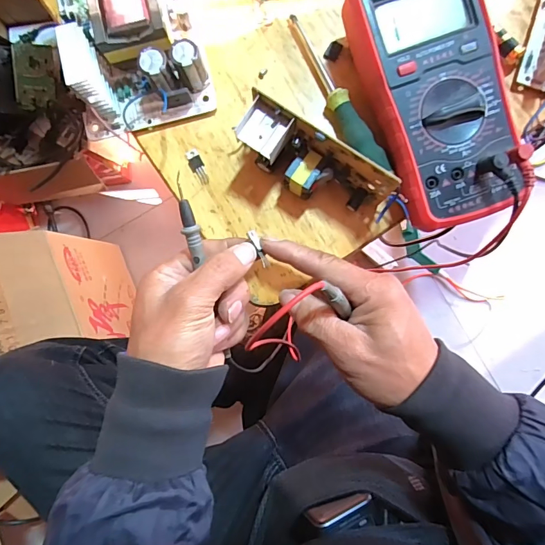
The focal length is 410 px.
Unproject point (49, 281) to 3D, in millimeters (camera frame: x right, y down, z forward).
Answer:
(-320, 12, 591)

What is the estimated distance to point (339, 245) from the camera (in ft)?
1.09

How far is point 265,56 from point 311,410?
402 mm

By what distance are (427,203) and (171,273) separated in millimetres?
190

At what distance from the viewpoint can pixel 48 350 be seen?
471mm

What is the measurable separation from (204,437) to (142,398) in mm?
69

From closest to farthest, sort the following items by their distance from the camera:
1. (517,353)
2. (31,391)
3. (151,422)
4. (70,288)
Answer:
(151,422)
(31,391)
(70,288)
(517,353)

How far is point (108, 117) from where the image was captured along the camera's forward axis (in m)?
0.34

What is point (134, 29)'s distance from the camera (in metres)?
0.30

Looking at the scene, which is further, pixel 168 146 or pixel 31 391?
pixel 31 391

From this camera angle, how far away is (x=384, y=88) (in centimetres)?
28.8

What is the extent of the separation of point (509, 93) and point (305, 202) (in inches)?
7.27

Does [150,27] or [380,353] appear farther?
[150,27]

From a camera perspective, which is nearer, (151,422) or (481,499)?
(151,422)

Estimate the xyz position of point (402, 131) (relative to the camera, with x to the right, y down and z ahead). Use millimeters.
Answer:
(91, -100, 290)

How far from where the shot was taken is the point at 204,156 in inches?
13.31

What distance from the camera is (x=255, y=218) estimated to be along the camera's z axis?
13.21 inches

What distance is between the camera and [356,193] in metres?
0.32

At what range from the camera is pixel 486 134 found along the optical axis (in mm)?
289

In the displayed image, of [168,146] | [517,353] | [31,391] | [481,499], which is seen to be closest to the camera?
[481,499]

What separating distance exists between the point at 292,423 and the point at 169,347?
30.5 cm

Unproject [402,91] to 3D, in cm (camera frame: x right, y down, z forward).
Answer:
(9.1, -12.7, 28.8)

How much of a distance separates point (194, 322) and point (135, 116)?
0.19 metres
